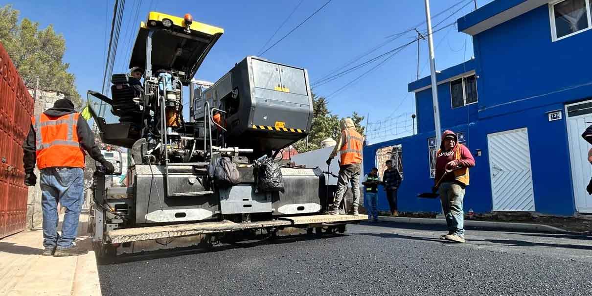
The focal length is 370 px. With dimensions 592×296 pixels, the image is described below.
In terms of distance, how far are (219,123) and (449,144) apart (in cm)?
334

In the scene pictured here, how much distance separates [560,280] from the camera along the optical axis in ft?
9.13

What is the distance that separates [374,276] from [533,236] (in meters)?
4.47

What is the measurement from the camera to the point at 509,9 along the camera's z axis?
10.2 m

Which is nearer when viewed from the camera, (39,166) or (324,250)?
(39,166)

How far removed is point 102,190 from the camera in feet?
13.3

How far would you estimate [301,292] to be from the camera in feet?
8.69

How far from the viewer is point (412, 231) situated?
21.7ft

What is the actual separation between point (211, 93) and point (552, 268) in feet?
16.4

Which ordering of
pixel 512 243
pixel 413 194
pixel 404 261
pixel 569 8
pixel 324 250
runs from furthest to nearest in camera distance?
pixel 413 194 > pixel 569 8 > pixel 512 243 > pixel 324 250 > pixel 404 261

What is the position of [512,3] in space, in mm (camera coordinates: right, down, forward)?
(5938, -3963, 10039)

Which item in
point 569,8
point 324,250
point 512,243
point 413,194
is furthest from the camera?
point 413,194

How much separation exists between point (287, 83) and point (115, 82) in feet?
7.51

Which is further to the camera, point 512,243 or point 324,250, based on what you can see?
point 512,243

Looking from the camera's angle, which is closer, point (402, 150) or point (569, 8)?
point (569, 8)

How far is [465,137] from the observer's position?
11102 mm

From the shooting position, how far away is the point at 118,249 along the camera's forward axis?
5.32m

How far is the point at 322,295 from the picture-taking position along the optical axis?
254 centimetres

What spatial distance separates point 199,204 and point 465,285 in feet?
9.78

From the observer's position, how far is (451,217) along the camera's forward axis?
5.04 m

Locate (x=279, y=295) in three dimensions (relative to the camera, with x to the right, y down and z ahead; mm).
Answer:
(-116, 1044, 2600)

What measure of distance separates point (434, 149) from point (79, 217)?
11022 mm

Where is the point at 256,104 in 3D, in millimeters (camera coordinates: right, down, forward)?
(-531, -580, 4887)
